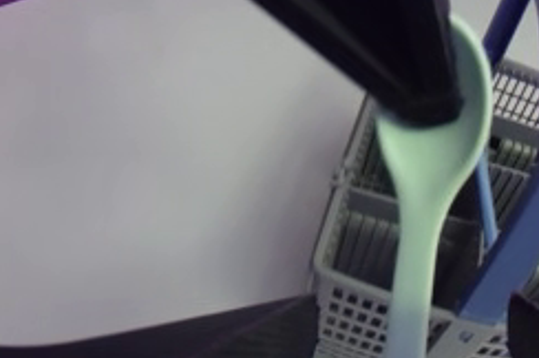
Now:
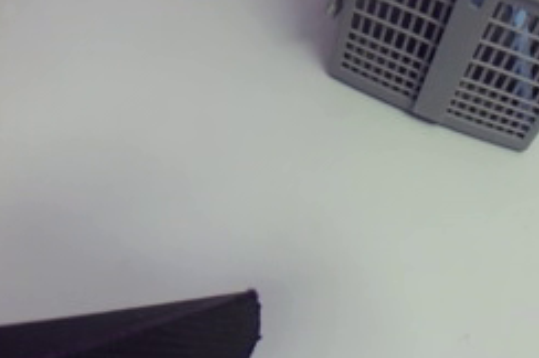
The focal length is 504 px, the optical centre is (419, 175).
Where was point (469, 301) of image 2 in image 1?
out of view
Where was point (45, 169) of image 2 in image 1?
out of view
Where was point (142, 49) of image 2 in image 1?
hidden
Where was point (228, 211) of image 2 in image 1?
out of view
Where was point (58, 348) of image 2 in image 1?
on the gripper
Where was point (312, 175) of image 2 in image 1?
out of view
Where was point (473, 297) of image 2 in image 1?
out of view
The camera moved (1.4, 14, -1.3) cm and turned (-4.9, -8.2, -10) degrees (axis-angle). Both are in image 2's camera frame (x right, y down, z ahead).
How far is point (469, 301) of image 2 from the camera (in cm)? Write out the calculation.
Match in image 1: out of view, so can't triangulate
Estimated depth ~ 26.4 cm
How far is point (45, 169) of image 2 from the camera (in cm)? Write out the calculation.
Match in image 1: out of view, so can't triangulate
Estimated depth ~ 23.3 cm
